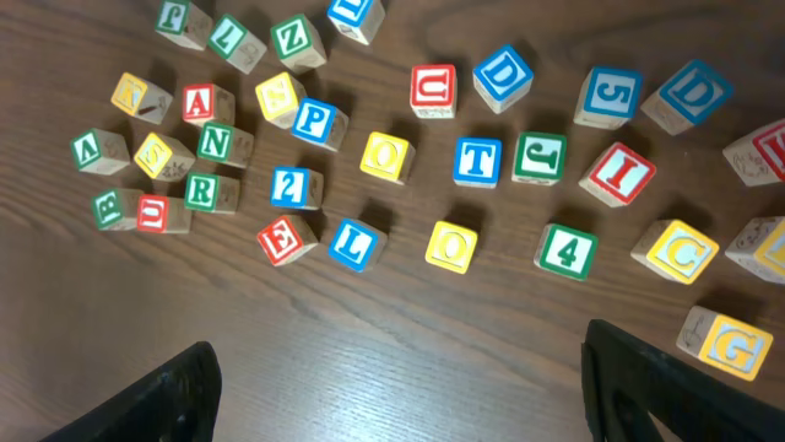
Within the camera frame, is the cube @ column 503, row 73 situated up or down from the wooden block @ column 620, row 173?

Up.

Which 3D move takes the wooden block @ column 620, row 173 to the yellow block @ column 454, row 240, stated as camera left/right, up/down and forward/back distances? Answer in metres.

0.10 m left, 0.04 m down, 0.02 m forward.

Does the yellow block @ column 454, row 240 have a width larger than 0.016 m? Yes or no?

Yes.

